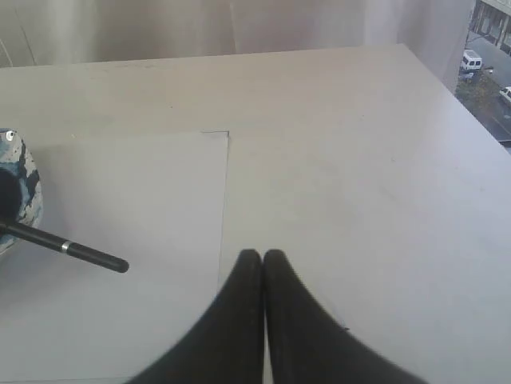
### Would the gripper have to move left or right to meet the brush @ column 79, row 250?
Relative to the end effector, the brush @ column 79, row 250 falls on the left.

### Distance from the jaw tips to the brush @ column 79, row 250 along the approach axis? Answer in centimeters.
The brush @ column 79, row 250 lies ahead of the gripper tips, along the gripper axis, by 13.8 cm.

### Which way to the paper @ column 136, row 193 from the tool tip, left or right?
To bring the tool in line with the paper @ column 136, row 193, nudge it left.

